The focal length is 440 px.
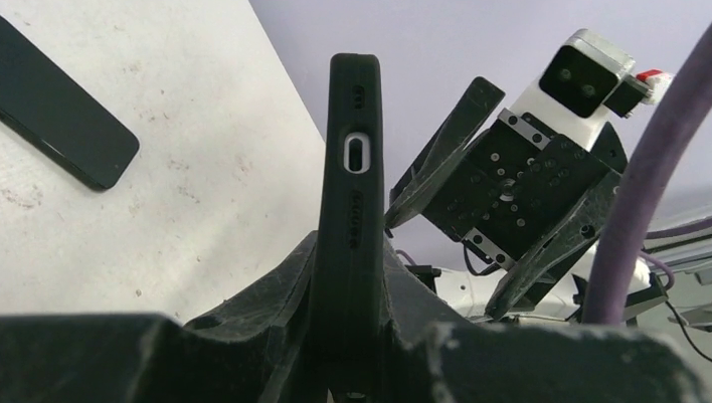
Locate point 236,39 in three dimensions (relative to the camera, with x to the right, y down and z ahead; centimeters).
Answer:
(-17.6, -24.0, 64.0)

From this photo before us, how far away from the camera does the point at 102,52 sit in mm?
413

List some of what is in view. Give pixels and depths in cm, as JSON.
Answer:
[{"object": "phone case", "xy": [352, 176], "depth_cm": 8.7}]

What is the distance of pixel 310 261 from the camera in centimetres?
11.2

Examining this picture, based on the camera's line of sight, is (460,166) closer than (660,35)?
Yes

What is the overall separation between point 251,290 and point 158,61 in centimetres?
46.5

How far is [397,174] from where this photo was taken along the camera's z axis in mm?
848

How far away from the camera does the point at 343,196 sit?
3.36 inches

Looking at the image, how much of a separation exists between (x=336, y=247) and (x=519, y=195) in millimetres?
231

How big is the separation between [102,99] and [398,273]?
1.297ft

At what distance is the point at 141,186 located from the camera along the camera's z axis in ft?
1.328

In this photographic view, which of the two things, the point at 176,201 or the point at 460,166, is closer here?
the point at 460,166

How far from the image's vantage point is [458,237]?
299mm

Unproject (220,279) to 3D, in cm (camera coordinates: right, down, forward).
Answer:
(-14.0, 8.1, 45.7)

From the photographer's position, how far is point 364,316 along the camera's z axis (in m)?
0.077

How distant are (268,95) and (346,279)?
24.75 inches

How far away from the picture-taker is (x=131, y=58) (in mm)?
442
